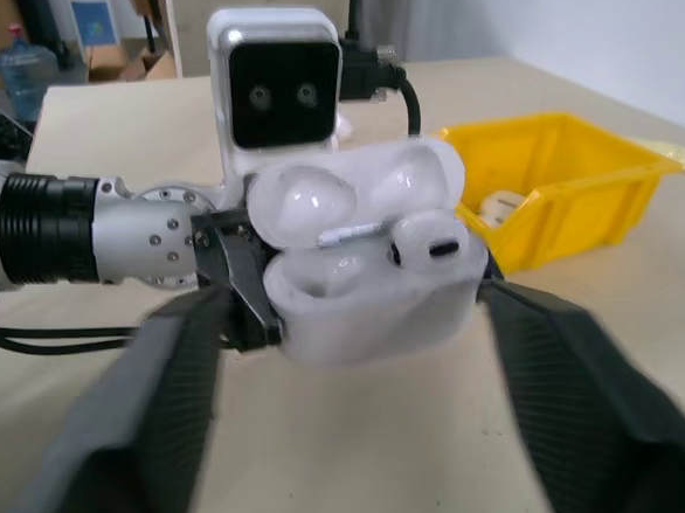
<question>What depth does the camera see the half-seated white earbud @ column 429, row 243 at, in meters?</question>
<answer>0.103</answer>
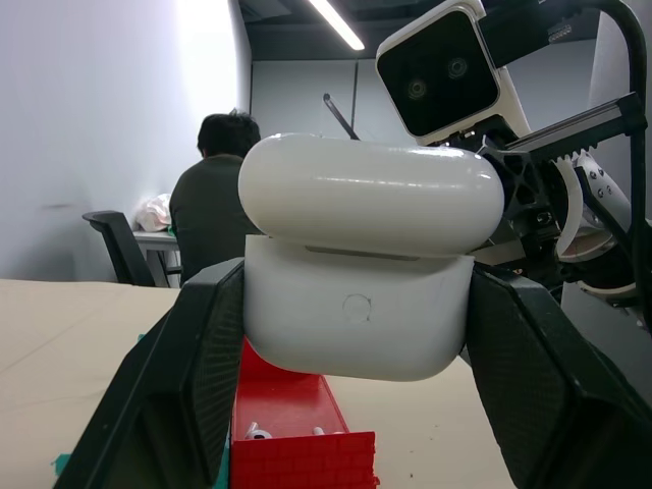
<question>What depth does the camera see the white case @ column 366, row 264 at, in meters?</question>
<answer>0.086</answer>
